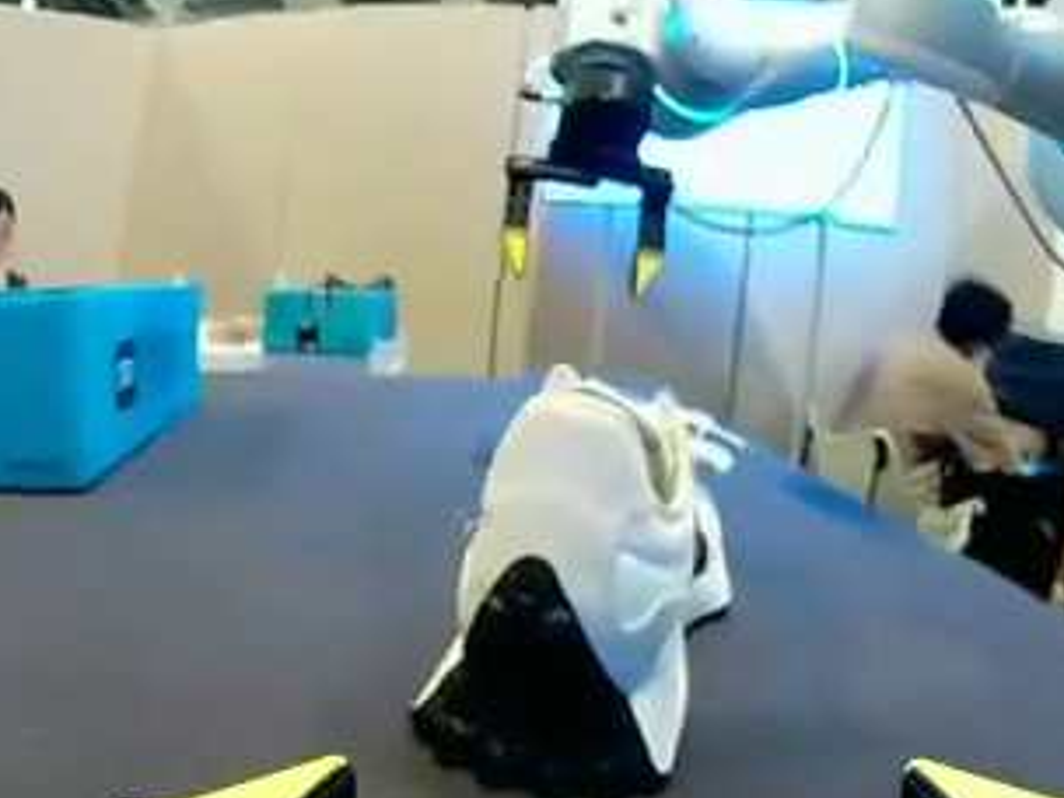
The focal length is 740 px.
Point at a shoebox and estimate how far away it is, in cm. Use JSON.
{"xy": [337, 320], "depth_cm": 170.2}
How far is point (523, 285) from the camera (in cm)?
236.3
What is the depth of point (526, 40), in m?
2.144
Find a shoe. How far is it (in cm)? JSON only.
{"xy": [554, 694], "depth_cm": 21.8}
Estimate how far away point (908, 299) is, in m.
2.415
